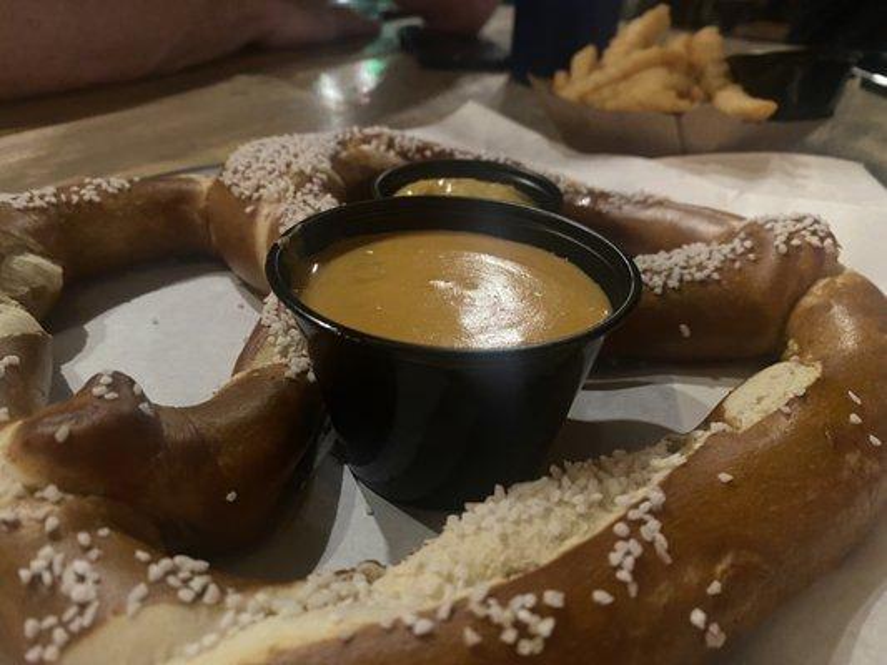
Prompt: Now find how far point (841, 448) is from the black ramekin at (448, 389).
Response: 3 inches

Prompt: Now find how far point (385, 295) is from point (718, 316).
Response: 4 inches

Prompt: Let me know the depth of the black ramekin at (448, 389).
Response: 9 inches

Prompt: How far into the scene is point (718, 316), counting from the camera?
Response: 12 inches

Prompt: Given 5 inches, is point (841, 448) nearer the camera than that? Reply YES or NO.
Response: NO

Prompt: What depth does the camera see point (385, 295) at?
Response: 10 inches

